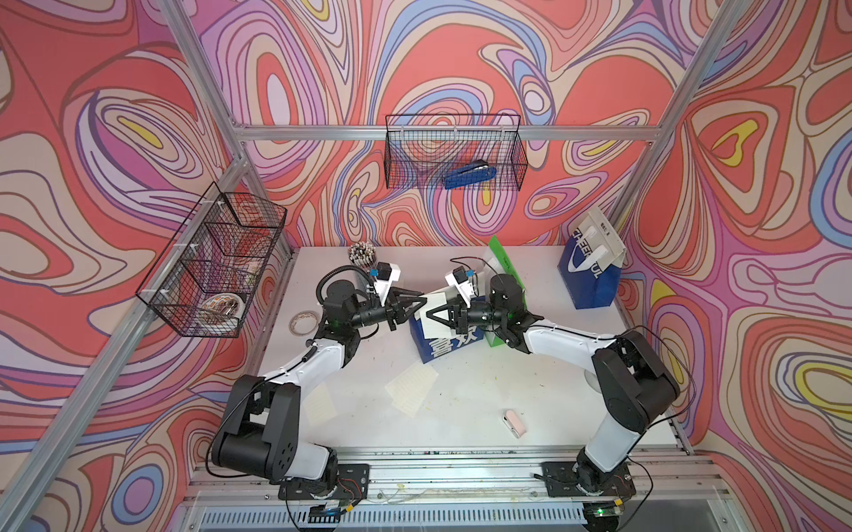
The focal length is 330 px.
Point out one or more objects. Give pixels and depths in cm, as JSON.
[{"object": "blue stapler in basket", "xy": [479, 170], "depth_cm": 90.5}, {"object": "aluminium base rail", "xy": [459, 488], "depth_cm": 74.3}, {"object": "dark blue paper bag", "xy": [586, 280], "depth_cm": 95.8}]
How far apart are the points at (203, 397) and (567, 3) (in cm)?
126.1
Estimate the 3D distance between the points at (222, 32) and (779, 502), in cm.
152.7
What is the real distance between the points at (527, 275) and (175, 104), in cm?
107.1
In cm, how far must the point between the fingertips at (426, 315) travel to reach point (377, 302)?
13.2
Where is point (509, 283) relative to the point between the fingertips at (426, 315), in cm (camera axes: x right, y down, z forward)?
18.0, -7.9, -9.6
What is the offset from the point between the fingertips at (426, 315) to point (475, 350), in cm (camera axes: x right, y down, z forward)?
14.1, 11.5, 14.7
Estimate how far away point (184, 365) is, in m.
0.751
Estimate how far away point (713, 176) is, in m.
0.757
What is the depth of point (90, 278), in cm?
54.0
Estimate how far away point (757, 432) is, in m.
0.667
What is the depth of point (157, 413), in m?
0.673
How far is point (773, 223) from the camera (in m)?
0.626
